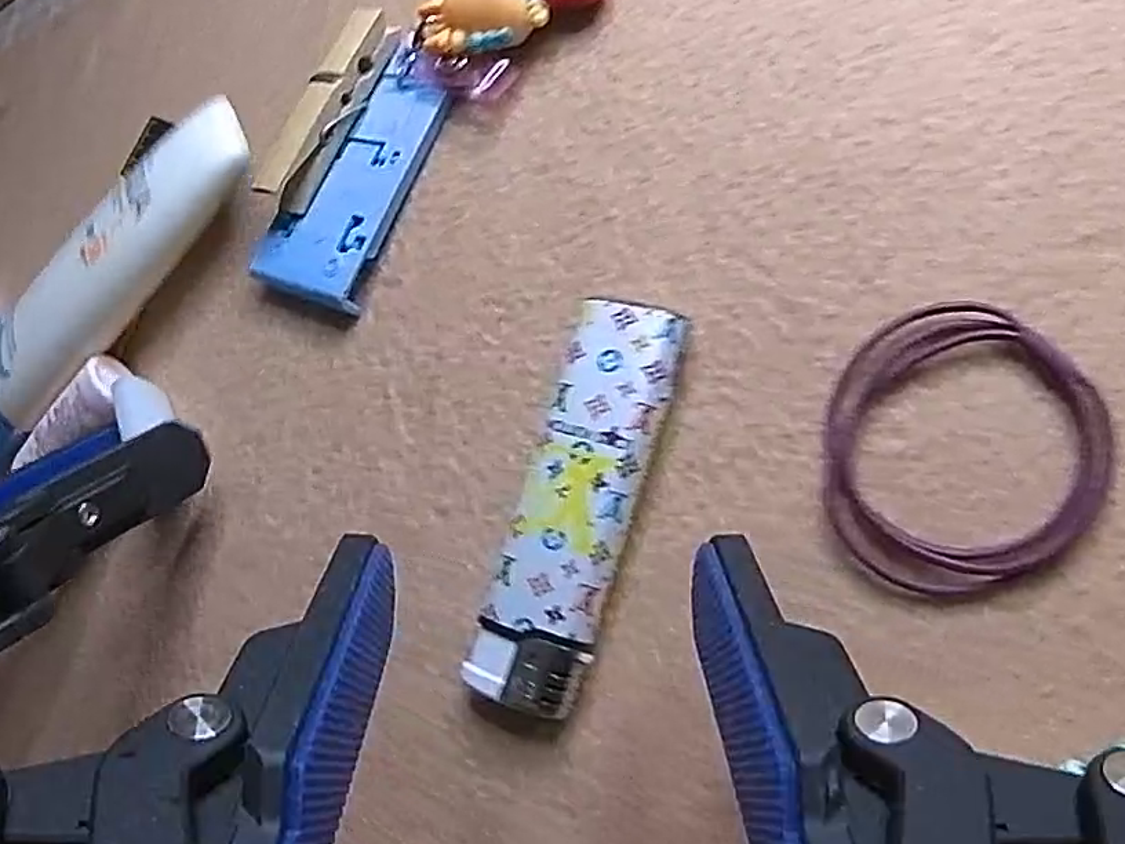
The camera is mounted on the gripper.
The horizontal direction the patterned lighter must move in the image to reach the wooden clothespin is left.
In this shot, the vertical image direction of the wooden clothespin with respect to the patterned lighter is up.
